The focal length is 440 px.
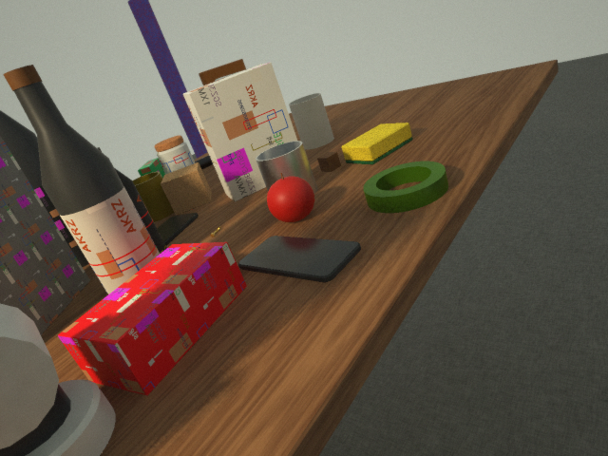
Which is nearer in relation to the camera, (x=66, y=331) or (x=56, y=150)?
(x=66, y=331)

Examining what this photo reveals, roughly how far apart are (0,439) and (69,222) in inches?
9.56

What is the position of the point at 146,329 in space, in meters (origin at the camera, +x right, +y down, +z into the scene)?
(-0.145, 0.093, 0.408)

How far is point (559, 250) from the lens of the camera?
1755mm

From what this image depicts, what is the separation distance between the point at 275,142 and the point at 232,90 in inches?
4.87

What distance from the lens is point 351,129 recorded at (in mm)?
1035

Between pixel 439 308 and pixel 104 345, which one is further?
pixel 439 308

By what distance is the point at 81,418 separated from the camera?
351 mm

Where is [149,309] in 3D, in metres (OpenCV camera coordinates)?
(-0.146, 0.077, 0.416)

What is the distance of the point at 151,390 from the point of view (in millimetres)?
409

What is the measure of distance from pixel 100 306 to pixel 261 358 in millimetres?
186

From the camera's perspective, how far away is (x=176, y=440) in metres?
0.35

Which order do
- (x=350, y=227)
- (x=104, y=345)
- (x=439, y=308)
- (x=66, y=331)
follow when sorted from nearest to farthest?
(x=104, y=345), (x=66, y=331), (x=350, y=227), (x=439, y=308)

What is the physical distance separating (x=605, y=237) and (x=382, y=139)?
1.43 m

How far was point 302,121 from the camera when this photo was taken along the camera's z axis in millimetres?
970

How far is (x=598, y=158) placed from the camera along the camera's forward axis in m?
2.32

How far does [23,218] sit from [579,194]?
87.75 inches

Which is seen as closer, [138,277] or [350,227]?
[138,277]

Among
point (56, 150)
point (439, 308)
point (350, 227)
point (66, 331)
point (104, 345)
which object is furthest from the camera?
point (439, 308)

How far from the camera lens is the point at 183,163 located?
0.99 metres

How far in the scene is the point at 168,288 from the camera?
17.45 inches

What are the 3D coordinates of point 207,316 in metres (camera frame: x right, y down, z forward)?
(-0.103, 0.095, 0.472)

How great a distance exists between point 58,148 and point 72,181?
38mm
